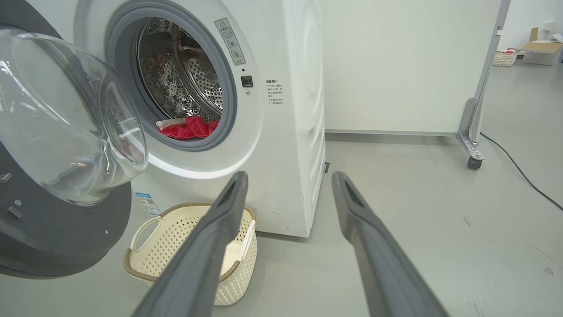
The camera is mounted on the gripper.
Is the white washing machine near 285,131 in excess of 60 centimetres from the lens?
No
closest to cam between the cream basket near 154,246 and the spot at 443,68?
The cream basket near 154,246
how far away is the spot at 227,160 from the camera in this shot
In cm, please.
52 centimetres
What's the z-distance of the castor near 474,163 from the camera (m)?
0.75 metres
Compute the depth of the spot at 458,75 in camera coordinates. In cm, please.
78 centimetres
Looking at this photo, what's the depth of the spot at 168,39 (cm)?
61 centimetres
